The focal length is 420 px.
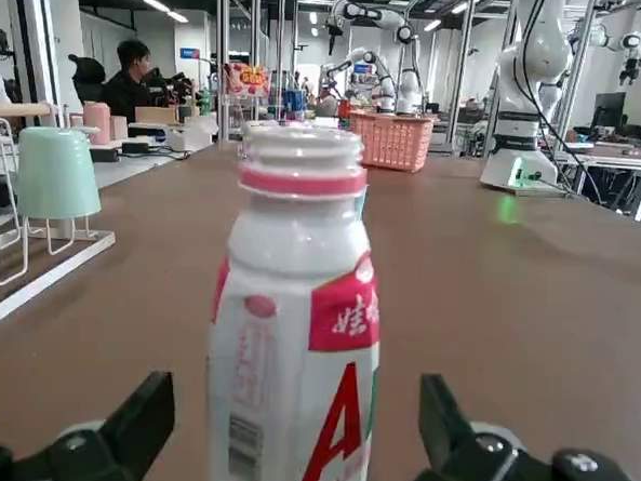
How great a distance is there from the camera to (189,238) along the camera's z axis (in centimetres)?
61.6

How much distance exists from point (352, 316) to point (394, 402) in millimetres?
207

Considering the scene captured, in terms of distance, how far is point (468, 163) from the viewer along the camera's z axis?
5.493 feet

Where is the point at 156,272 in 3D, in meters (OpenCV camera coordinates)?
(-0.193, 0.038, 0.492)

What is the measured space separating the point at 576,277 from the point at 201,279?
49.4 cm

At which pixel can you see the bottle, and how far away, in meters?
(293, 335), 0.122 meters

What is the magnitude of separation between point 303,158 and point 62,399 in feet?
0.900

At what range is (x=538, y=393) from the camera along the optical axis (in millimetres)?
323

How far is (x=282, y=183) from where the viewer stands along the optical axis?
4.64 inches

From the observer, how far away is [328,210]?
0.399ft

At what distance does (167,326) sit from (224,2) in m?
1.641

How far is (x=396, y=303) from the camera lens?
0.459m

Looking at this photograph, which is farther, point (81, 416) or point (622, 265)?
point (622, 265)

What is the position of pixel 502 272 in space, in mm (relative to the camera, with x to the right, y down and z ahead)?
(245, 44, 564)

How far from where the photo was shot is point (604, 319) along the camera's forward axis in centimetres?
45.2

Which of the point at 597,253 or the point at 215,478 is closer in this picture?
the point at 215,478

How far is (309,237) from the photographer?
0.121 m

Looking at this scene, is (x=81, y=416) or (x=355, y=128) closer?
(x=81, y=416)
